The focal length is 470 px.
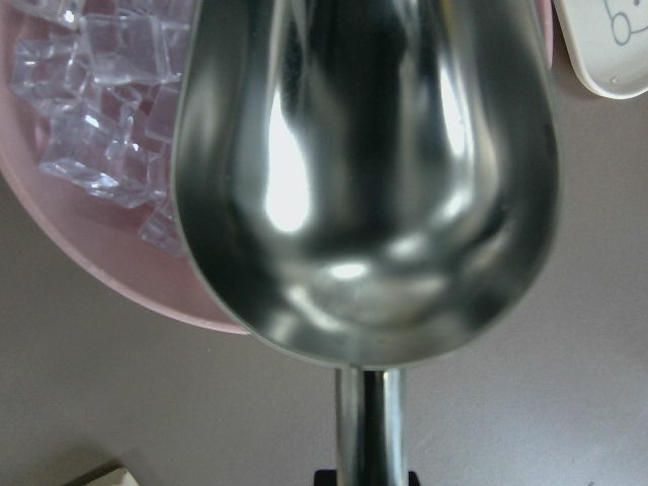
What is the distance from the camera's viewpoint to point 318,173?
5.30 inches

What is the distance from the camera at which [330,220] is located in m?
0.13

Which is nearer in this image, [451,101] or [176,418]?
[451,101]

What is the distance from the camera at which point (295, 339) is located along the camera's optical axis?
0.12 m

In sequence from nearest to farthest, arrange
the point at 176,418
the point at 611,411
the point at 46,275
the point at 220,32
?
1. the point at 220,32
2. the point at 46,275
3. the point at 176,418
4. the point at 611,411

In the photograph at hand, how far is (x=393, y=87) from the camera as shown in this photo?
134mm

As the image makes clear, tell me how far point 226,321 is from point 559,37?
0.821 ft

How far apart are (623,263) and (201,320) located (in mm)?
289

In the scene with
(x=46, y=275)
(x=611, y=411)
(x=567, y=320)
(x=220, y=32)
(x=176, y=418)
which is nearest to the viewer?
(x=220, y=32)

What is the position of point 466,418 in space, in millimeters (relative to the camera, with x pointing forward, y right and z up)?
(325, 98, -123)

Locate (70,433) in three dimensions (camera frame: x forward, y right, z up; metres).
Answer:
(0.274, -0.150, -0.113)

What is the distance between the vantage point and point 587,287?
0.32m

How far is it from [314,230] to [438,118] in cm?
4.7

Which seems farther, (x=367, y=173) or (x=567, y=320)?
(x=567, y=320)

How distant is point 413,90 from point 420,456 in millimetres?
274

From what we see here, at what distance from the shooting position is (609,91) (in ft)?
0.91

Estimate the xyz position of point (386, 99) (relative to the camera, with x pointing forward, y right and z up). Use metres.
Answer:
(0.135, 0.018, 0.041)

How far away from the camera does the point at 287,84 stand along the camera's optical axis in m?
0.13

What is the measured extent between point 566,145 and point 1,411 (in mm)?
369

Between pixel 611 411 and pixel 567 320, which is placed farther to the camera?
pixel 611 411

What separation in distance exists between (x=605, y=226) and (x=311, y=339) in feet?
0.89

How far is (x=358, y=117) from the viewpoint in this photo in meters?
0.14

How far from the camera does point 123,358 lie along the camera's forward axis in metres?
0.27
